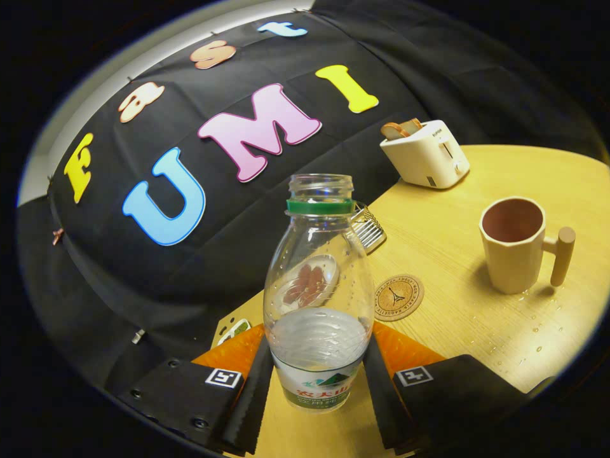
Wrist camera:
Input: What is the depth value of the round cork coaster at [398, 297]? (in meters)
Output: 0.281 meters
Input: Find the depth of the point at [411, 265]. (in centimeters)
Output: 32.6 centimeters
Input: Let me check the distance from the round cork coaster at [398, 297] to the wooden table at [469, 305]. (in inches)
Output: 4.6 inches
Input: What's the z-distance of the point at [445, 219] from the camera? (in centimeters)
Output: 36.1 centimeters
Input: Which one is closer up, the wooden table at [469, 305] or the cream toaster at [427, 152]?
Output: The wooden table
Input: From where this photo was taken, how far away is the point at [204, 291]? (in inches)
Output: 26.4 inches
